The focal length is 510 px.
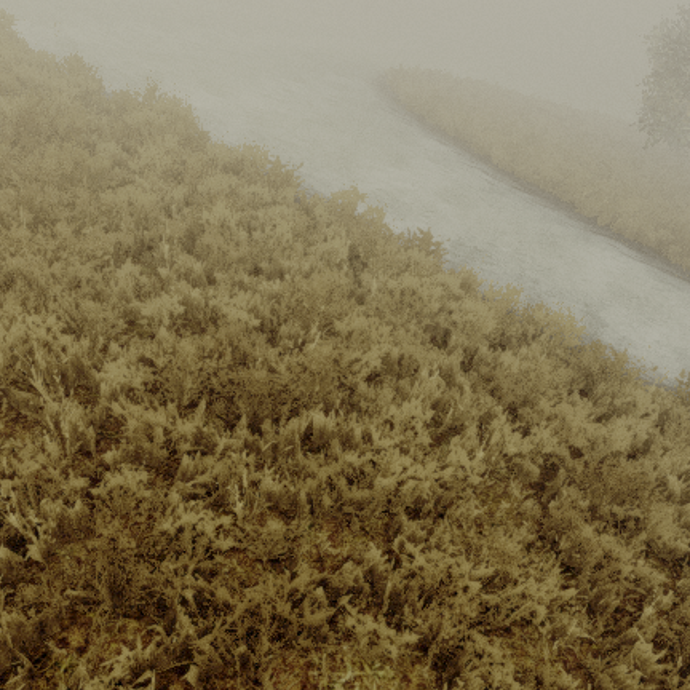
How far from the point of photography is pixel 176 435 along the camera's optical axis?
3.68 metres

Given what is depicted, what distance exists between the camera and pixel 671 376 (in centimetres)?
744

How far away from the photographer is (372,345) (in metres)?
5.11

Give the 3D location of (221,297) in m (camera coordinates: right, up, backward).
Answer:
(-1.24, 0.46, -5.40)

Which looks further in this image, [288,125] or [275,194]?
[288,125]

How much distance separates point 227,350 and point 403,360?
1.89 meters

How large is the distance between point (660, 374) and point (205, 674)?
24.1ft

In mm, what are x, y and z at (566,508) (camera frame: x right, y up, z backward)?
(1824, -1348, -3969)

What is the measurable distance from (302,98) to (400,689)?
17073 mm

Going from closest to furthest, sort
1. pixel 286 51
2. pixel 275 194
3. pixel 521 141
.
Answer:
pixel 275 194
pixel 521 141
pixel 286 51

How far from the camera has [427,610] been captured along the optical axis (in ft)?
9.86

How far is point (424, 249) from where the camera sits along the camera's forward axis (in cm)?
780

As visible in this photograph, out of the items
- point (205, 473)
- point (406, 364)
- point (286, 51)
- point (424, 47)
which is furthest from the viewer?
point (424, 47)

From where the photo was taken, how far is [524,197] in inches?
547

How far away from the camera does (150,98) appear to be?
32.4 ft

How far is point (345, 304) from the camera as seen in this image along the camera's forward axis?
585 cm

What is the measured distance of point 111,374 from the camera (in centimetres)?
419

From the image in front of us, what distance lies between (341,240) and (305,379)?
2.89 m

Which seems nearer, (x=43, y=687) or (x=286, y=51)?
(x=43, y=687)

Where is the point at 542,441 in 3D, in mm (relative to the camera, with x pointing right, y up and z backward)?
(1884, -924, -4670)

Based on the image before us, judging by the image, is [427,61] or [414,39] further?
[414,39]

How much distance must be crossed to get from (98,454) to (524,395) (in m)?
4.13
